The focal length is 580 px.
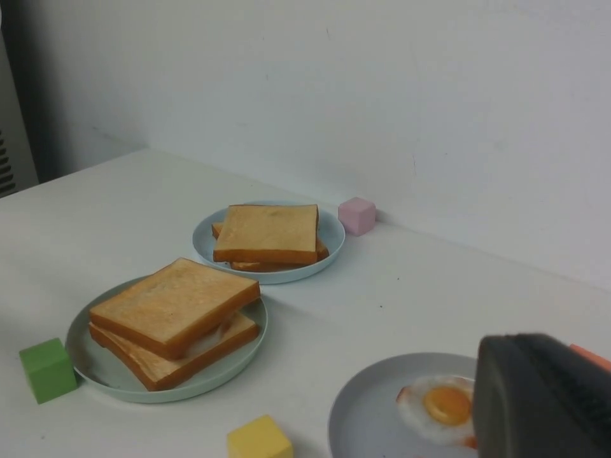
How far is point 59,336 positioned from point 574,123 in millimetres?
549

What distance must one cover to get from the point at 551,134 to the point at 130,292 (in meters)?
0.452

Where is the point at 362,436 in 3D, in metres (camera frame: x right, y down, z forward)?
(0.044, 0.160, 0.443)

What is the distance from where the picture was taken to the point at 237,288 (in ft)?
1.783

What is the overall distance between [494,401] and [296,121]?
2.401ft

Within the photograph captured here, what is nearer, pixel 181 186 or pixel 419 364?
pixel 419 364

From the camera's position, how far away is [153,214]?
80.2cm

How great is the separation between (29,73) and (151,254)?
0.707 meters

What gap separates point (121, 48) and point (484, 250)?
67.4cm

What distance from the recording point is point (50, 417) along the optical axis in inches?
18.41

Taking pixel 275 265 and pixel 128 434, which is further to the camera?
pixel 275 265

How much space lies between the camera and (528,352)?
0.099m

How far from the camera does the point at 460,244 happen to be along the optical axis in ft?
2.346

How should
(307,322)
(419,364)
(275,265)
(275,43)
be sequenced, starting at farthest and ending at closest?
(275,43)
(275,265)
(307,322)
(419,364)

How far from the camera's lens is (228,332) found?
53.0 cm

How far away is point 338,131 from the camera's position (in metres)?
0.762

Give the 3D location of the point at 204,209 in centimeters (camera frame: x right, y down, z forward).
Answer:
(-14.4, -2.8, 81.7)

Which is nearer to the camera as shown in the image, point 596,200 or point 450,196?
point 596,200

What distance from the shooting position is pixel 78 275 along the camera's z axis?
2.169ft

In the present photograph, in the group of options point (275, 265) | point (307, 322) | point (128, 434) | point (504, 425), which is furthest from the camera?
point (275, 265)

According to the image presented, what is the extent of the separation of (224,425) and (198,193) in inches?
18.38

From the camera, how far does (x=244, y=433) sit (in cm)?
40.7

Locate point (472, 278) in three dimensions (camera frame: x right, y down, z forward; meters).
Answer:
(0.186, 0.055, 0.651)
